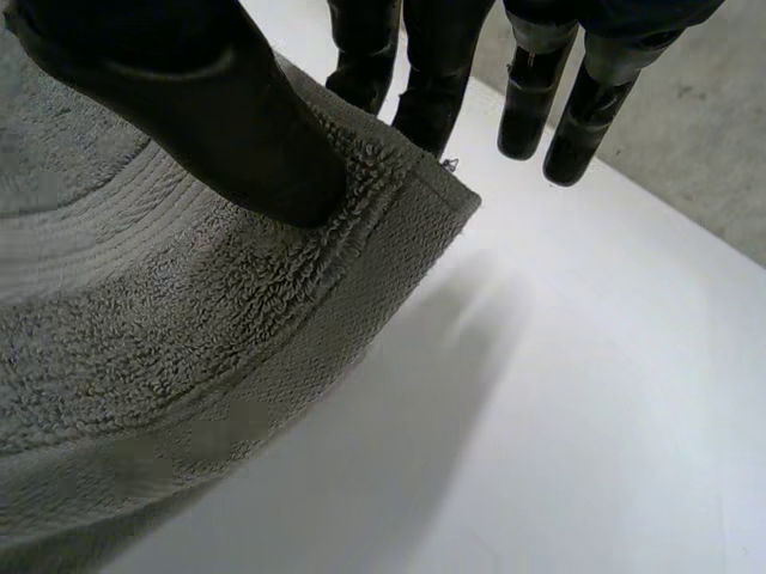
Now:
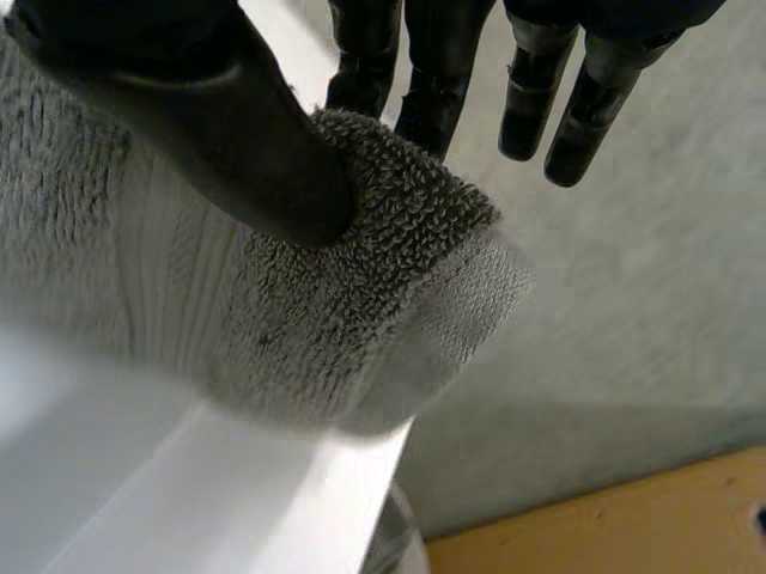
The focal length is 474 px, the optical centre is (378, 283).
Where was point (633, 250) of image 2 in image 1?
out of view
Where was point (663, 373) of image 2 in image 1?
out of view
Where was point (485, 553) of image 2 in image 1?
out of view
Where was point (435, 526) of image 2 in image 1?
out of view
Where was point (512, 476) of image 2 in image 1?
out of view
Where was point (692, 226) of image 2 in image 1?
out of view
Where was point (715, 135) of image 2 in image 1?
out of view
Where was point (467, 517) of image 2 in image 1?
out of view
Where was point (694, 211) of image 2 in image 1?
out of view
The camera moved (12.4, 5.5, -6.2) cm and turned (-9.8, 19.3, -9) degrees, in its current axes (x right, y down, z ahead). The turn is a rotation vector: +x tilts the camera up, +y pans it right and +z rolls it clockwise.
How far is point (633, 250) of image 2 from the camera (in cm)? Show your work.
In image 1: out of view, so can't triangulate
Depth ≈ 67.5 cm
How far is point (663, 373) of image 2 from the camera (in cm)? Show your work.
In image 1: out of view, so can't triangulate
Depth ≈ 76.3 cm
